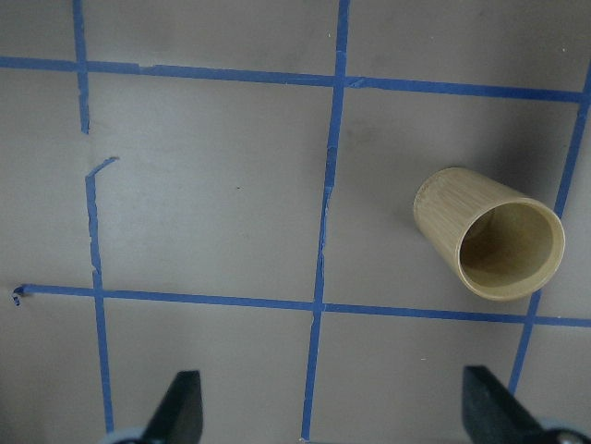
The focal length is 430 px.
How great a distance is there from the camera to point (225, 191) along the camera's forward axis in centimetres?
44.1

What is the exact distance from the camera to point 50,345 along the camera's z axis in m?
0.501

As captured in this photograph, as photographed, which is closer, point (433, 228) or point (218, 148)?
point (433, 228)

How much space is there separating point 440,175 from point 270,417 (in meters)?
0.350

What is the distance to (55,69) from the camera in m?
0.409

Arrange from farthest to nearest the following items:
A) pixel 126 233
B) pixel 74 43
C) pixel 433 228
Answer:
pixel 126 233 → pixel 74 43 → pixel 433 228

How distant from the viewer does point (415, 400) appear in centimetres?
51.5

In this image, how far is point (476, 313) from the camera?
1.570 ft

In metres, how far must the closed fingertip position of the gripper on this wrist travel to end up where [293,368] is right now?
0.363

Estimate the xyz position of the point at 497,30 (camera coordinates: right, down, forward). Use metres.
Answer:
(0.183, -0.175, 0.392)

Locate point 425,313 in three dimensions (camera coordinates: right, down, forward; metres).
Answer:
(0.143, 0.102, 0.480)

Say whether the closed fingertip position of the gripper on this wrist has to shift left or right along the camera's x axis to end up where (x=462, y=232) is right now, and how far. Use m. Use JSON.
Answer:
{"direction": "right", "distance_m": 0.109}

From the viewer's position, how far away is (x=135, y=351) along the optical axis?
1.646 feet

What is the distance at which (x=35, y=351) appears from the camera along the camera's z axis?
19.84 inches

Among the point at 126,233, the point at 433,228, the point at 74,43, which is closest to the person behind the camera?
the point at 433,228

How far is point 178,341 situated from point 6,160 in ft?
0.864

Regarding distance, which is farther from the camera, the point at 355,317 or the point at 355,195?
the point at 355,317

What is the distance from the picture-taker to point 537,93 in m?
0.407

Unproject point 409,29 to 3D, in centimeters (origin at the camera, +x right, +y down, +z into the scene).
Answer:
(10.3, -17.6, 39.3)

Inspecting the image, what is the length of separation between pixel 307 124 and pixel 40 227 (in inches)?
11.97

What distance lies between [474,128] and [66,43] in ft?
1.302

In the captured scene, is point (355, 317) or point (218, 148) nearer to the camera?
point (218, 148)

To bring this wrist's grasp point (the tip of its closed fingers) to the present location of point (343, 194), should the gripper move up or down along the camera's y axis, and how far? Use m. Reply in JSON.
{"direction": "up", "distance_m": 0.086}

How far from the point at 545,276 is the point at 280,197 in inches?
9.67

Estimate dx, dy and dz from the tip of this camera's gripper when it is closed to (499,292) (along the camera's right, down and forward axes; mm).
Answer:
(138, -5, 158)

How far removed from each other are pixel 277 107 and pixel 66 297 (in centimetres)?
31.7

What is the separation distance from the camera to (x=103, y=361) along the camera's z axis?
506mm
